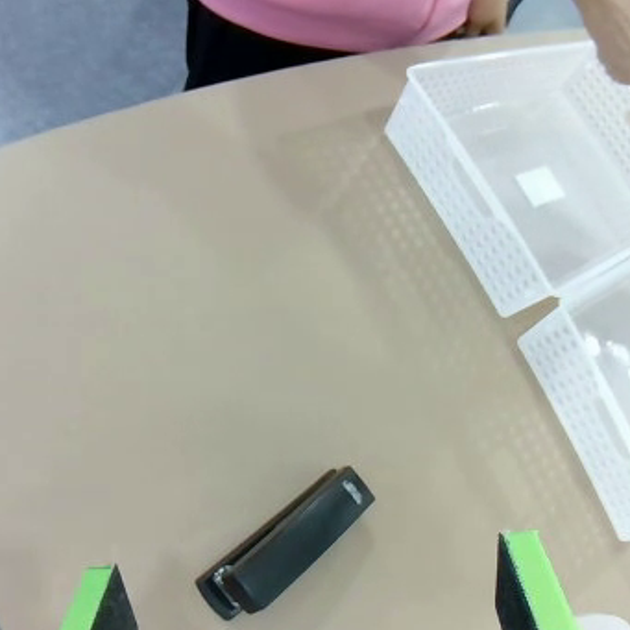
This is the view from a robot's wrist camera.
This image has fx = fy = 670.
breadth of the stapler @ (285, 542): 35 mm
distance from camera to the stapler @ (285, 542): 378 mm
